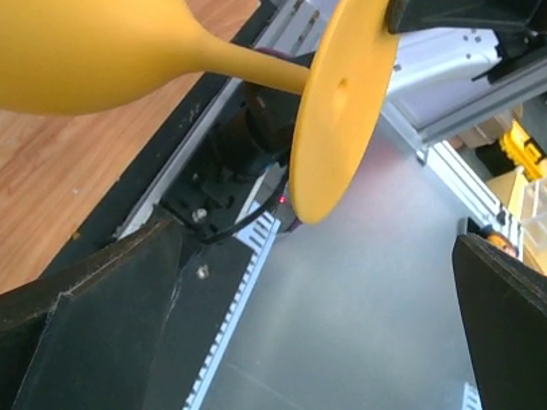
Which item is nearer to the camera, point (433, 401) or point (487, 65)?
point (487, 65)

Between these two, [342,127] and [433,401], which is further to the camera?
[433,401]

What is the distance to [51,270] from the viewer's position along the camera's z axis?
401mm

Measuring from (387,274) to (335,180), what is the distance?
514mm

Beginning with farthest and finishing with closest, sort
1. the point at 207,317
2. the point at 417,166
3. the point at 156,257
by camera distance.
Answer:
the point at 417,166
the point at 207,317
the point at 156,257

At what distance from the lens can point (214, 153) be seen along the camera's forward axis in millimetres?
510

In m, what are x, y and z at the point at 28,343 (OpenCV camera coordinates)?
(-0.035, 0.020, 0.079)

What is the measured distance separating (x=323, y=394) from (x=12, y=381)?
474mm

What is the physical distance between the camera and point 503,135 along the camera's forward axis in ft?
6.90

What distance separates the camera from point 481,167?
89.43 inches

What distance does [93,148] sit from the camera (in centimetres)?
45.0

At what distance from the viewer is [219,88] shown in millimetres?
572

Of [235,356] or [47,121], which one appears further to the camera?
[235,356]

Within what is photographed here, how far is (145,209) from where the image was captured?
463 mm

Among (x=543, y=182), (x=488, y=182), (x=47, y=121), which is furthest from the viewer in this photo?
(x=488, y=182)

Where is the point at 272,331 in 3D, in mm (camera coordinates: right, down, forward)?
(0, 118, 502)

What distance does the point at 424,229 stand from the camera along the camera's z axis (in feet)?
2.37

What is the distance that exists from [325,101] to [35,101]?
9.3cm

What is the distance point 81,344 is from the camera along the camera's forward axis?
0.10m

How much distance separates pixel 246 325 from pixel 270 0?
446mm

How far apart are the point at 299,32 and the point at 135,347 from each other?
24.77 inches

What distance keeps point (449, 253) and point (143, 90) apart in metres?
0.66

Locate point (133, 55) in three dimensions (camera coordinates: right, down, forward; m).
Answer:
(-0.040, -0.043, 0.152)
